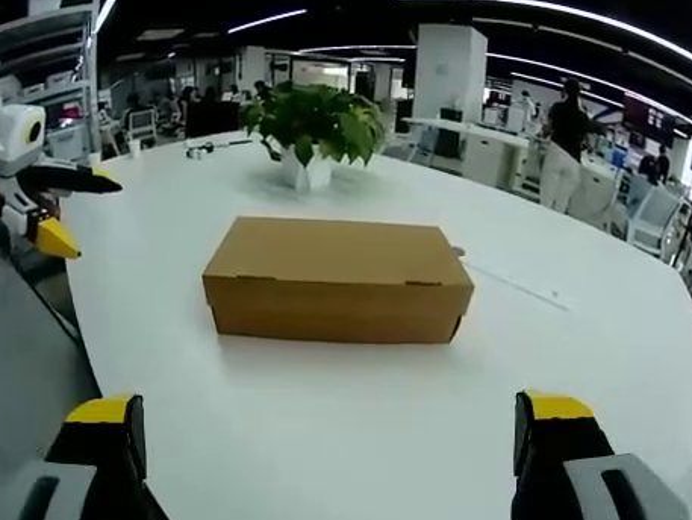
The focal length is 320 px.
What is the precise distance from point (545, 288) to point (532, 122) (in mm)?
5288

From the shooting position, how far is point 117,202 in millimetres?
741

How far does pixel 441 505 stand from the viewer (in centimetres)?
20.4

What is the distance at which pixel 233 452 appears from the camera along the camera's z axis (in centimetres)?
23.7

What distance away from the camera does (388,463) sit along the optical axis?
0.796 feet

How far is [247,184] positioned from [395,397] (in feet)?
2.483

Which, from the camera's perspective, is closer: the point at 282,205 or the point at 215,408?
the point at 215,408

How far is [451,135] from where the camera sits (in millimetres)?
4611

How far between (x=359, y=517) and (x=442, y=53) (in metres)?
6.090

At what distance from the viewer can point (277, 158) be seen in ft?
3.003

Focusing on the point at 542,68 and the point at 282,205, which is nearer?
the point at 282,205

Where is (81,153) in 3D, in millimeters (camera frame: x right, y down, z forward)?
(-1797, -731, 1530)

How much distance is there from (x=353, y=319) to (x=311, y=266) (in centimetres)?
7.5

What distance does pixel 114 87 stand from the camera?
4.386m

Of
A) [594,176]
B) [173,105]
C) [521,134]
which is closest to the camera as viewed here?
[594,176]

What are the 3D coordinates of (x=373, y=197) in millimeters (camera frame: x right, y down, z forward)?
(72, -161, 819)

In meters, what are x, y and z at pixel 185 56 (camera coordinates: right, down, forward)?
(-3.301, -4.280, 5.076)

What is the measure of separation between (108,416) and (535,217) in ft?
3.220

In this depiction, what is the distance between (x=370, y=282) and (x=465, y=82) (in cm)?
565.9

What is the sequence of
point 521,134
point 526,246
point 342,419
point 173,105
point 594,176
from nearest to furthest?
point 342,419 → point 526,246 → point 594,176 → point 521,134 → point 173,105

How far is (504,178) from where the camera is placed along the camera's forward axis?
2997 millimetres

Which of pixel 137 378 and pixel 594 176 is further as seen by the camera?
pixel 594 176

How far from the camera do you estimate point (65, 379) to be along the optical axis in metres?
0.252
